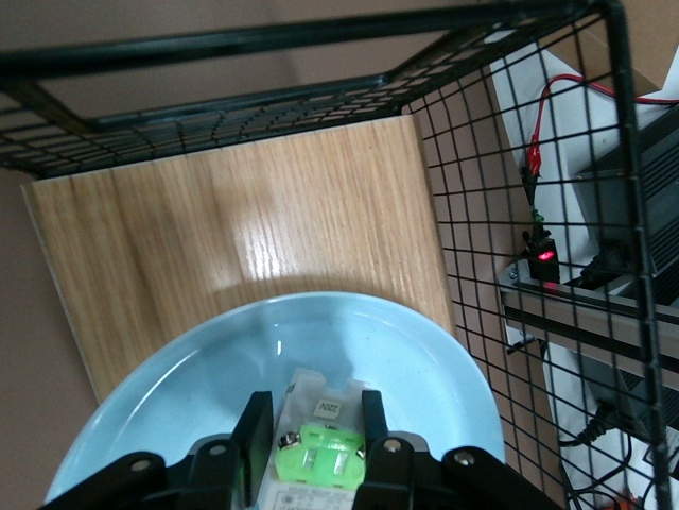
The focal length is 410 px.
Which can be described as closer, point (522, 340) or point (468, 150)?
point (468, 150)

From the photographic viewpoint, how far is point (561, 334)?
343mm

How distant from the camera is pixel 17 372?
11.04 inches

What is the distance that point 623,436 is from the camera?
478 millimetres

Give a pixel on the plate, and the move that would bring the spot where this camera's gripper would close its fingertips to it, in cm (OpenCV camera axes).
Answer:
(190, 393), offset (-4.8, -1.1, -0.8)

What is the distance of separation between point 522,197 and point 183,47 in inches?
15.05

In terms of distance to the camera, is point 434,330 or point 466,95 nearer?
point 434,330

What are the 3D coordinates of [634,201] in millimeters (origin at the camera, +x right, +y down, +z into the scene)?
(75, -15, 105)

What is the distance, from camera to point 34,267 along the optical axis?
277mm

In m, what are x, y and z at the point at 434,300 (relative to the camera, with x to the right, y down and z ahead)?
(0.043, 0.019, 0.194)

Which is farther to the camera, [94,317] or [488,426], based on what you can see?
[488,426]

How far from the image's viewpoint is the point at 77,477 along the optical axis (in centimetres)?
13.6

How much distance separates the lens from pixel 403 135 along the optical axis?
0.180 meters

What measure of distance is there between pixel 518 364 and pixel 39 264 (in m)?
0.430

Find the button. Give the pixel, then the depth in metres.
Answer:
(316, 452), 0.142 metres

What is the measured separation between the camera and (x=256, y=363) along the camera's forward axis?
165 millimetres

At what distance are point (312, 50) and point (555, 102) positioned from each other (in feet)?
0.833

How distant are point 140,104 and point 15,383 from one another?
21.1cm

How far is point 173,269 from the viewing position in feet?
0.516
